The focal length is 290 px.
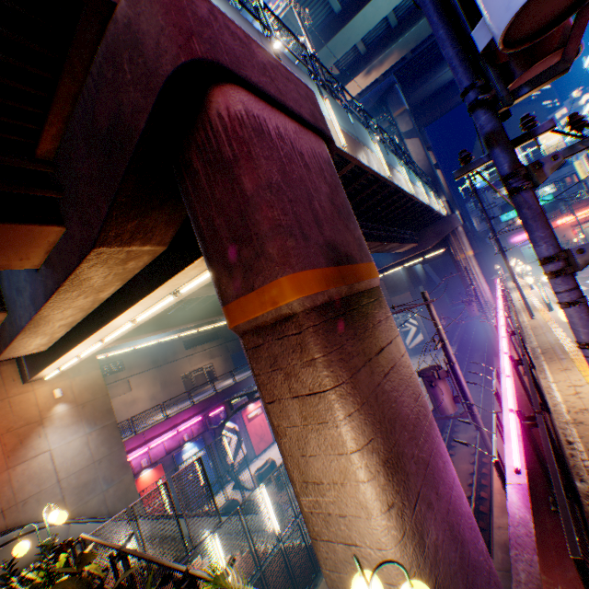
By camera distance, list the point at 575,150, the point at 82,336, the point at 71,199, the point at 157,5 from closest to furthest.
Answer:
the point at 575,150, the point at 157,5, the point at 71,199, the point at 82,336

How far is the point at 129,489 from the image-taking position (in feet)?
52.1

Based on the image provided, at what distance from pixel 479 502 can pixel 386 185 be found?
1698 centimetres

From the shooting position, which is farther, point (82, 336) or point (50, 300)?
point (82, 336)

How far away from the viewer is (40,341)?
398 inches

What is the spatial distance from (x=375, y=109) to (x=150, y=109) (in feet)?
121

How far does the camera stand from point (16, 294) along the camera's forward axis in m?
8.12

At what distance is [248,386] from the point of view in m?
29.8

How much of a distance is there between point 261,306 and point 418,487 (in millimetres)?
3455

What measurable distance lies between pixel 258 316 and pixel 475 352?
140 ft

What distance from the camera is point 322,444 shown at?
3.80 metres

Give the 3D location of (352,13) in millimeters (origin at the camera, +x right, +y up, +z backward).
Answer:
(4059, 19840, -20781)

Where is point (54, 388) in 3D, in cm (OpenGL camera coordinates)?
(-1218, -479, -1496)

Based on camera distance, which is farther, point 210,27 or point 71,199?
point 71,199

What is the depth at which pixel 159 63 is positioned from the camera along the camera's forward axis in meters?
3.63

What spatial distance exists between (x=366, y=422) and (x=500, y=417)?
834 inches

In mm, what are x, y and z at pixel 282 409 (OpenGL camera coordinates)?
(-174, -1600, -4113)

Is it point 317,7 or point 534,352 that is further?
point 317,7

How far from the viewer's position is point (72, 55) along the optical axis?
429 centimetres

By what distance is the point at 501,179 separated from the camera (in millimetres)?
3143

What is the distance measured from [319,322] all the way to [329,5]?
2701 centimetres

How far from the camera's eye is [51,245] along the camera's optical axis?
6.20 metres

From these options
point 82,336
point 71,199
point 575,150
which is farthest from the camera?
point 82,336
